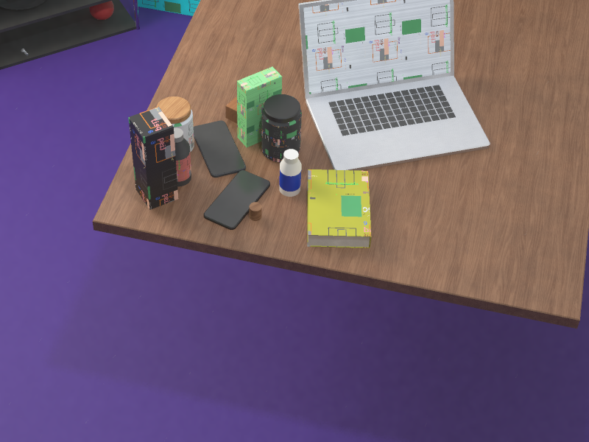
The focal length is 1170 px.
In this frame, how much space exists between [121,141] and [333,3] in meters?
1.170

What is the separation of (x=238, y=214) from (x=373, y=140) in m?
0.363

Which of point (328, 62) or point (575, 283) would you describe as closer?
point (575, 283)

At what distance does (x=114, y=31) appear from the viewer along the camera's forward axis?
385.2cm

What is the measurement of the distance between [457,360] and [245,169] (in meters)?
0.877

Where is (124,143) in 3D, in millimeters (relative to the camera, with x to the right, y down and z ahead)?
(-512, -234, 3513)

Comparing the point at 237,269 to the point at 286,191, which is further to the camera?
the point at 237,269

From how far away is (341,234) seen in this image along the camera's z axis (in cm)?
232.1

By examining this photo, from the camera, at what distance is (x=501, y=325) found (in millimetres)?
3089

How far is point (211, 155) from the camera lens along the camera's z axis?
2.501 metres

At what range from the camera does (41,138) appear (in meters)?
3.517

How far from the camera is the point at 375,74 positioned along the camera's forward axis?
264.2cm

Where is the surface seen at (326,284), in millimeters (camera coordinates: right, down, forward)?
(87, 173, 3165)

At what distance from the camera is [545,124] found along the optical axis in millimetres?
2607

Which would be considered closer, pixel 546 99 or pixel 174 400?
pixel 546 99

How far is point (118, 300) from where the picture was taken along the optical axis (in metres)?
3.107

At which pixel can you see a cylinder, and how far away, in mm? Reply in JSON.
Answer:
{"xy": [255, 211], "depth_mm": 2366}

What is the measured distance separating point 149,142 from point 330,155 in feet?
1.419

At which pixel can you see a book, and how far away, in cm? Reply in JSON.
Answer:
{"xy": [339, 208], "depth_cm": 236.8}
